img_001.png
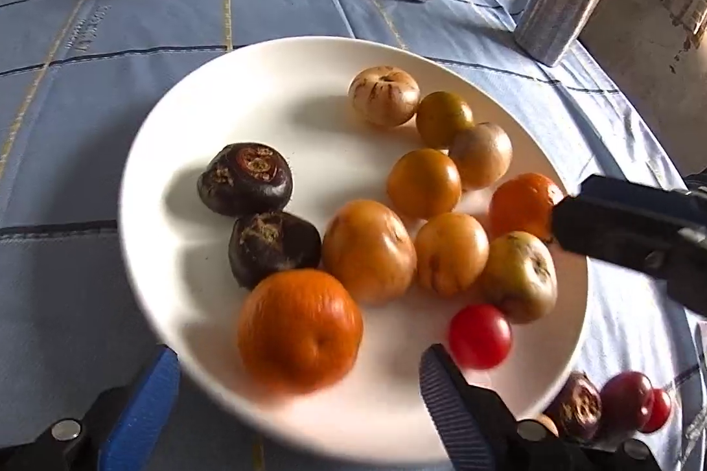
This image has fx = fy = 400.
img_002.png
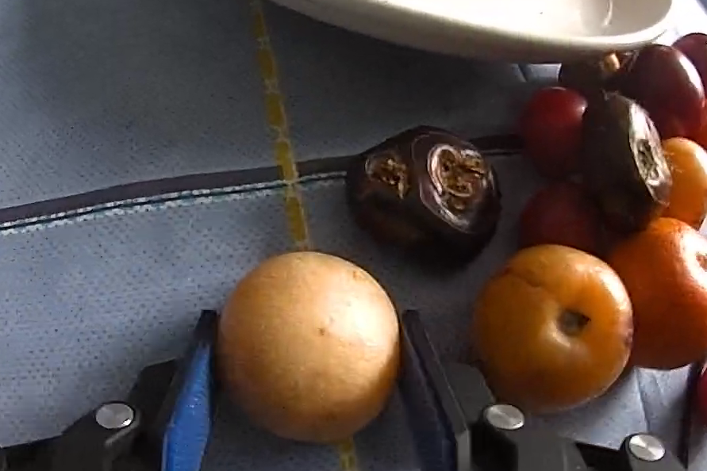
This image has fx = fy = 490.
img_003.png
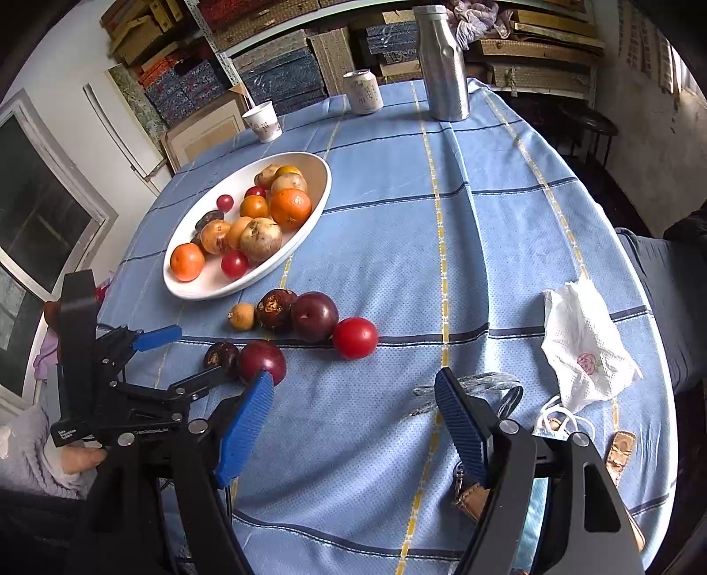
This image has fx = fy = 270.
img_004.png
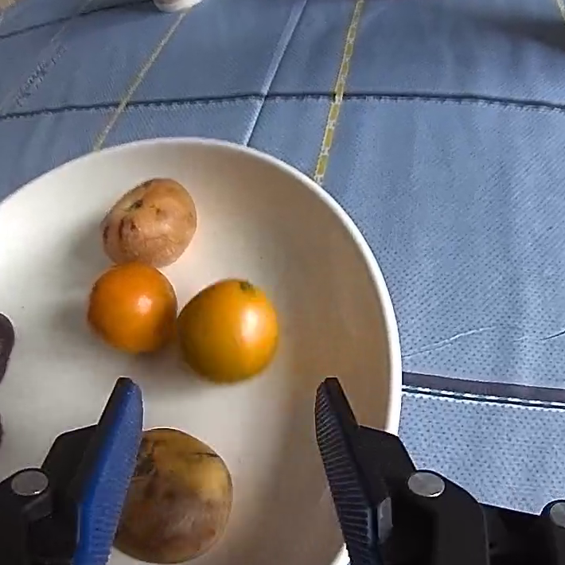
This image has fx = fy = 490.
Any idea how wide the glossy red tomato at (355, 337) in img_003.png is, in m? approximately 0.033 m
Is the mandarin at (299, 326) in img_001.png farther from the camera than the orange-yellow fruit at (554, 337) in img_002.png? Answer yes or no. yes
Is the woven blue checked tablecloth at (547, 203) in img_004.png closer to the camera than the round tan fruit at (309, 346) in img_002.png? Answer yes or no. no
